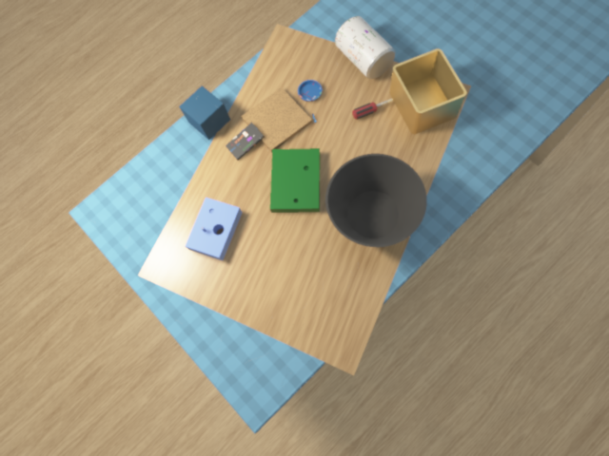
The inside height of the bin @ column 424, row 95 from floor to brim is 7.5 centimetres.
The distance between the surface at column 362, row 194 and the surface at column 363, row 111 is 17.2 centimetres.
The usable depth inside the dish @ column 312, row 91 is 0.8 centimetres.
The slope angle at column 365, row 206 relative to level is 0°.
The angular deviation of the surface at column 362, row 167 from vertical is 23°.
